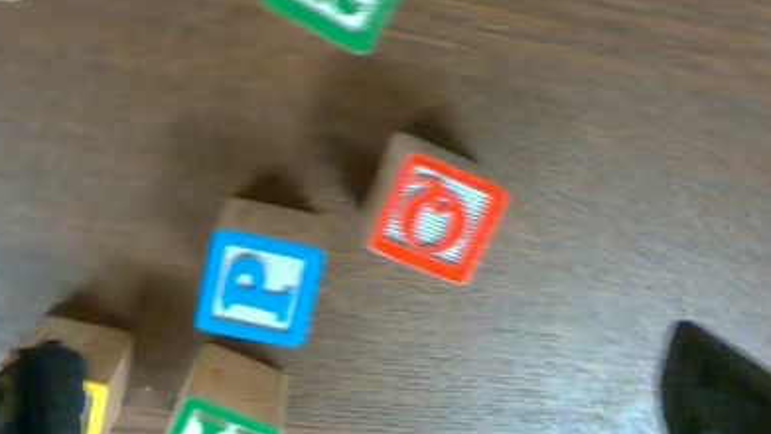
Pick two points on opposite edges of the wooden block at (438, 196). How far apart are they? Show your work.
Real span ≈ 3.3 cm
Edges: (410, 265), (456, 156)
Apparent span = sqrt((456 - 410)^2 + (265 - 156)^2) = 118 px
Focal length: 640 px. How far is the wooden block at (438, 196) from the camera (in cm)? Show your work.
Depth = focal length * real span / apparent span = 640 * 3.3 / 118 = 17.9 cm
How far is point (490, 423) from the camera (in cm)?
22.4
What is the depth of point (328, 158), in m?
0.202
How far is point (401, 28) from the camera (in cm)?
19.6
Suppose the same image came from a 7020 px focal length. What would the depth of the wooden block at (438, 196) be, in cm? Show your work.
Depth = focal length * real span / apparent span = 7020 * 3.3 / 118 = 196.3 cm
